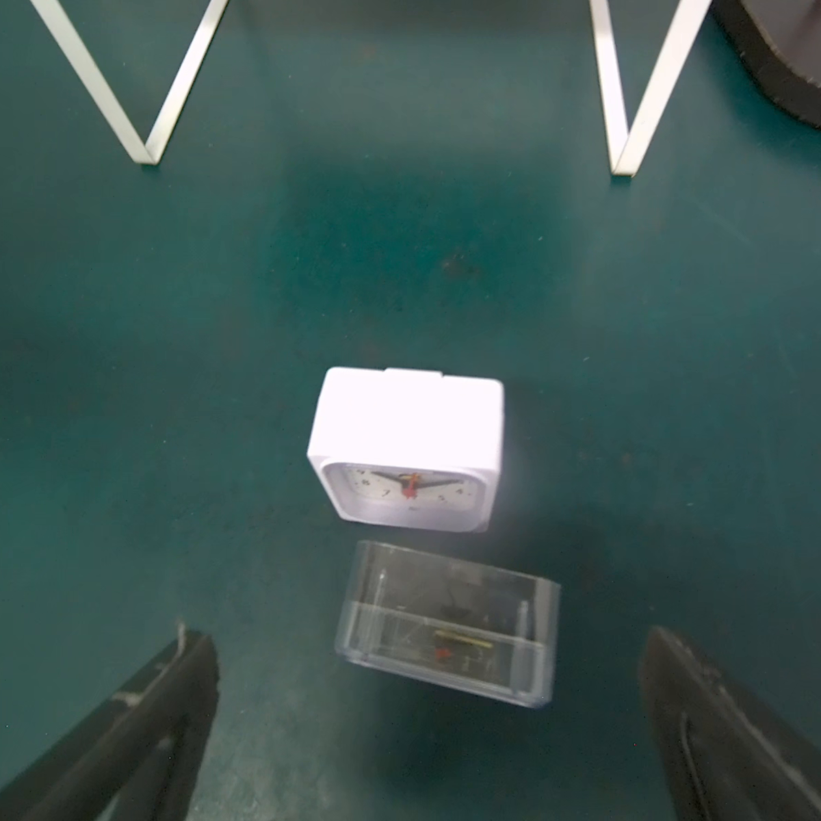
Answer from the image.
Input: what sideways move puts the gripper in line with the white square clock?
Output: left 8 millimetres
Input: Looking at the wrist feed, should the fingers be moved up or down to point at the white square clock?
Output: up
